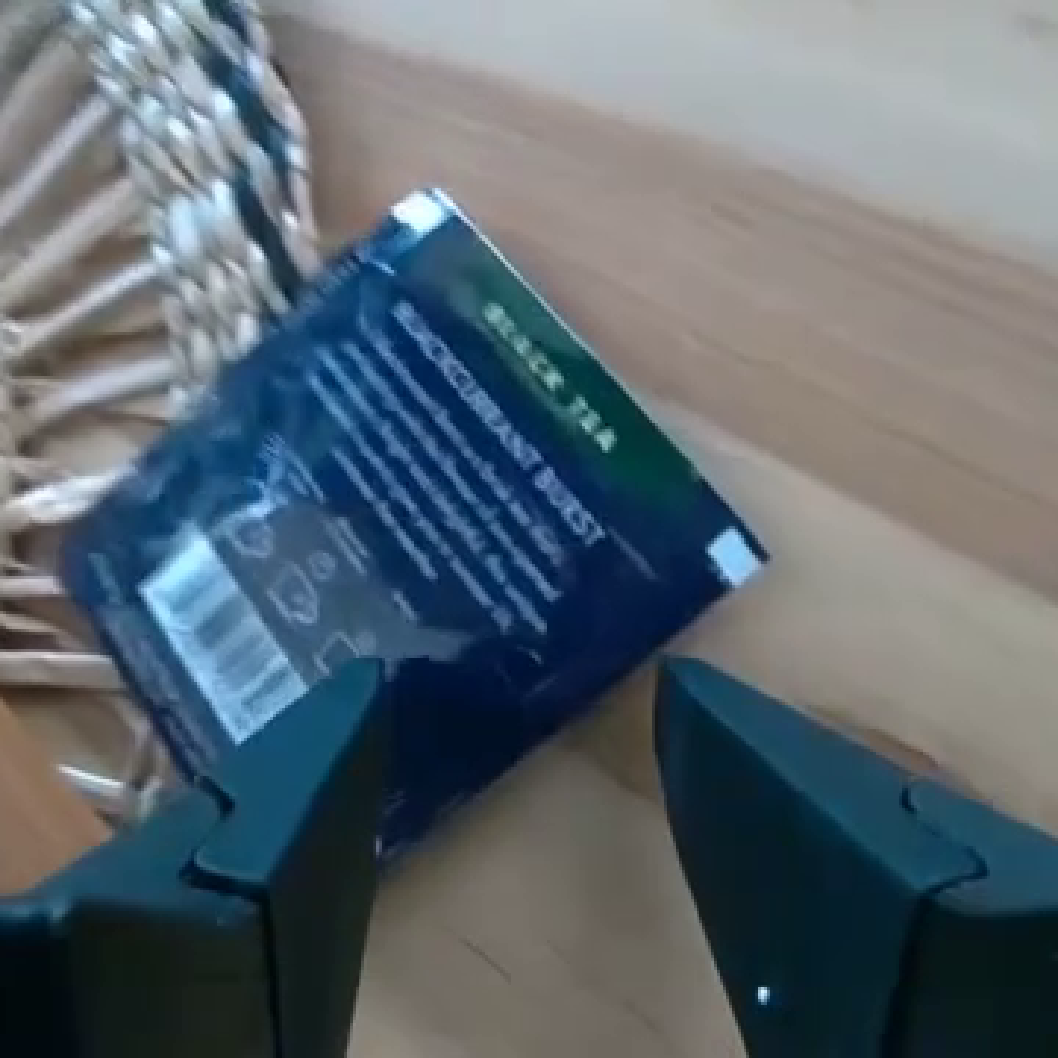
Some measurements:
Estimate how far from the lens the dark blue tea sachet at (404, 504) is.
119 mm

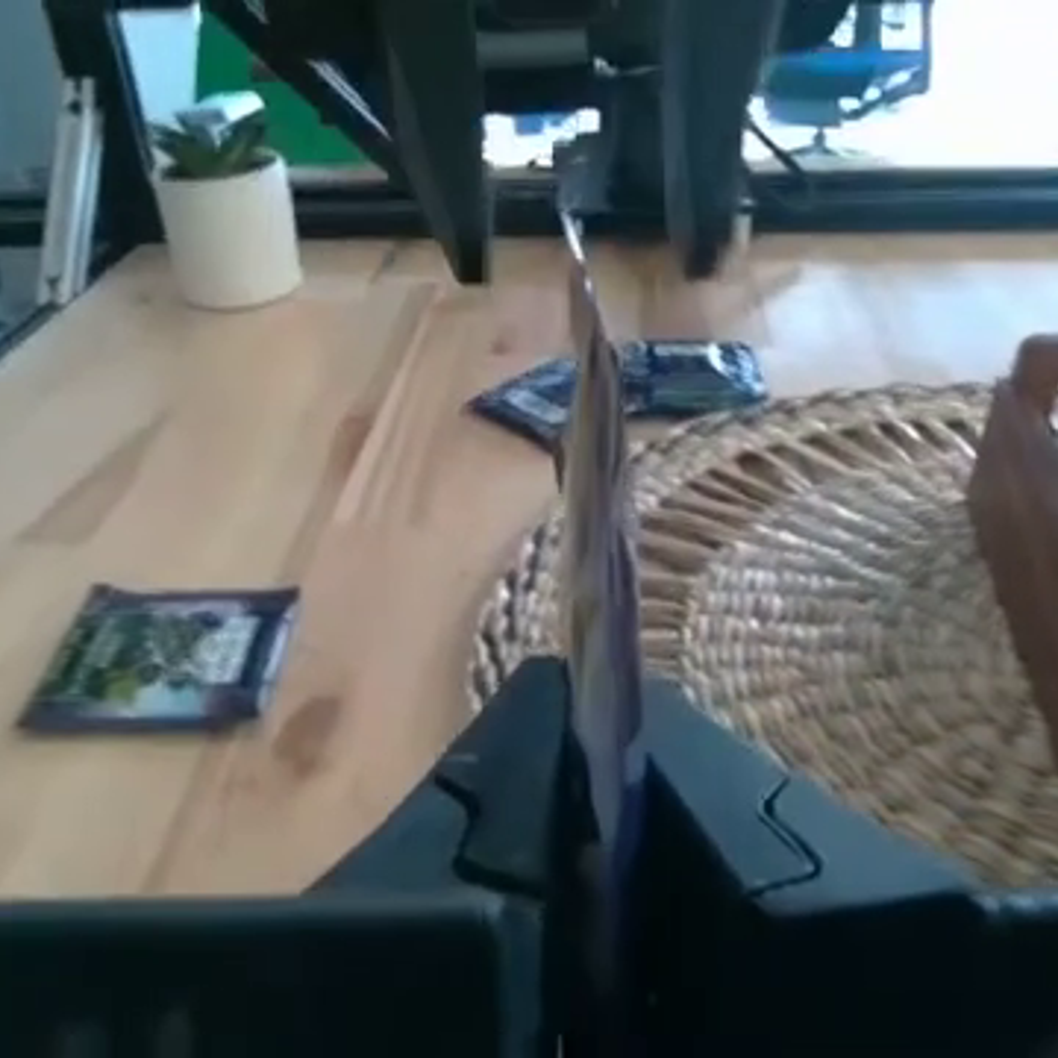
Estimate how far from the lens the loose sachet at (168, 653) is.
312 mm

